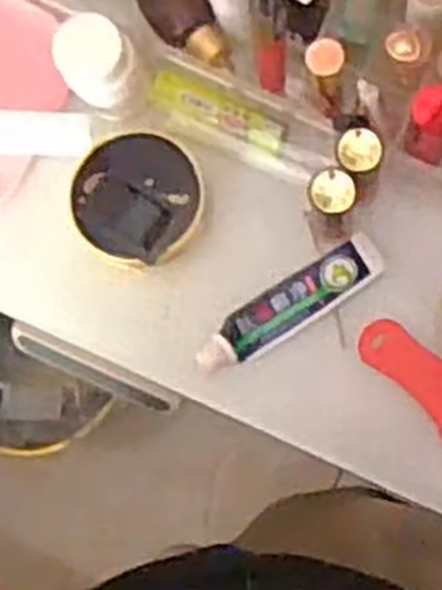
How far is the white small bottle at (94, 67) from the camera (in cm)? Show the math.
Opposite edges: (93, 12), (94, 108)
Real size ≈ 5.1 cm
Size in pixels = √((94 − 93)² + (108 − 12)²) = 96 px
Focal length ≈ 1040 px
Distance = focal length × real size ÷ size in pixels = 1040 × 5.1 ÷ 96 = 55.2 cm
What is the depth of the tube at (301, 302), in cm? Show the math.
Opposite edges: (198, 363), (377, 250)
Real size ≈ 11.6 cm
Size in pixels = √((377 − 198)² + (363 − 250)²) = 212 px
Distance = focal length × real size ÷ size in pixels = 1040 × 11.6 ÷ 212 = 56.9 cm
